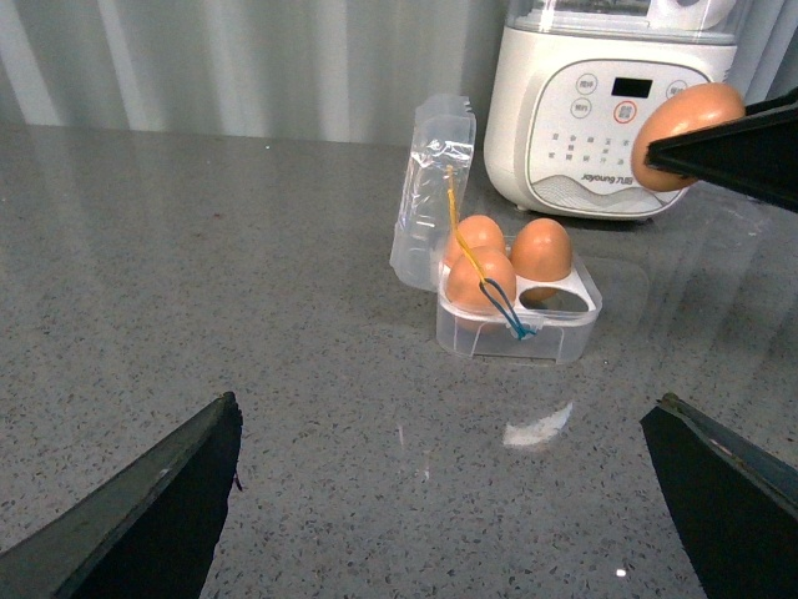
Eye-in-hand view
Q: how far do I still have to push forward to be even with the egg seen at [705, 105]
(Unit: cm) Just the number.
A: 14.3
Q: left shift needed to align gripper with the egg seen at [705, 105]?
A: no
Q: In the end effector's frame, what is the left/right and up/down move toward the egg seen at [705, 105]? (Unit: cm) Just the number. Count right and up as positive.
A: 12.0, 3.9
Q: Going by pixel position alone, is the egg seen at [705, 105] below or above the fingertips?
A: above
